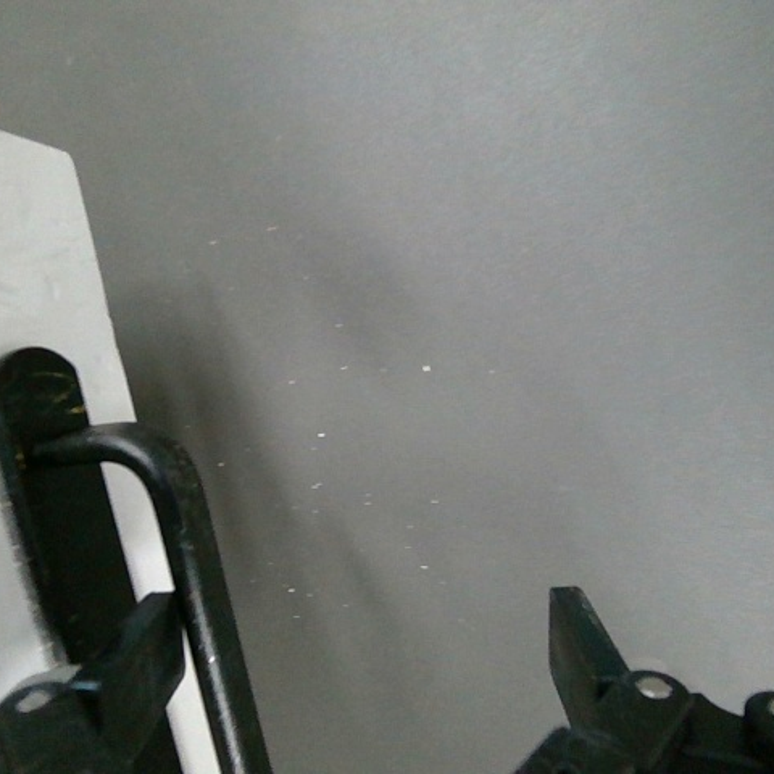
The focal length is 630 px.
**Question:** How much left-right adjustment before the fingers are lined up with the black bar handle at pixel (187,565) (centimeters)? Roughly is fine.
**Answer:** 4 centimeters left to line up with the black bar handle at pixel (187,565).

